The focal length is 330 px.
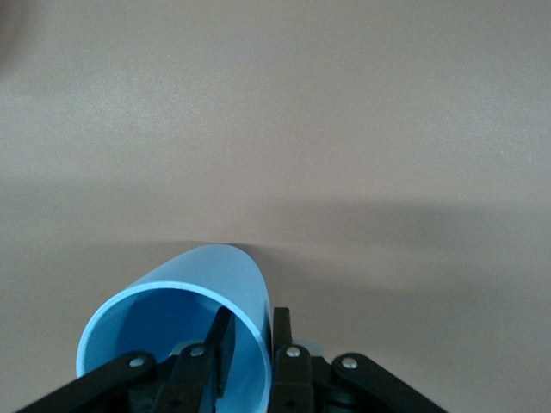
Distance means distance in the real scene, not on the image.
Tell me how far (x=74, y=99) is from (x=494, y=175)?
283mm

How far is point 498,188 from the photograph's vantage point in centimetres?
22.2

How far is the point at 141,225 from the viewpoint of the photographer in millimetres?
229

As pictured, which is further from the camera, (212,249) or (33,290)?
(33,290)

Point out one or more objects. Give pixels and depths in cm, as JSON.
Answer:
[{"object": "cup", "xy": [185, 314], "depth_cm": 21.8}]

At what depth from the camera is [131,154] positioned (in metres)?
0.221

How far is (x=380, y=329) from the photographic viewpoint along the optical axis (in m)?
0.239

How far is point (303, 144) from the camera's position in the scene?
21.9 centimetres

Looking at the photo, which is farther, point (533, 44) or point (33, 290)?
point (33, 290)

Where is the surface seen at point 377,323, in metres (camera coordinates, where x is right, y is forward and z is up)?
(0.072, 0.238, -0.083)

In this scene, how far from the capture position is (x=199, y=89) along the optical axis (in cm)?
21.4

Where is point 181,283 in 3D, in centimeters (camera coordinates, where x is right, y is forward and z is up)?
(-3.9, 13.4, -3.1)

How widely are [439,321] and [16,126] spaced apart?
0.321 metres

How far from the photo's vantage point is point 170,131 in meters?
0.219

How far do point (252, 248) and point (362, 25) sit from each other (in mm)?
160

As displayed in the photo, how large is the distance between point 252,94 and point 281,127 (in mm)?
28

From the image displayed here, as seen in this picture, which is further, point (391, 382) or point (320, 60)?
point (320, 60)

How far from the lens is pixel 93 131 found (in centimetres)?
21.9
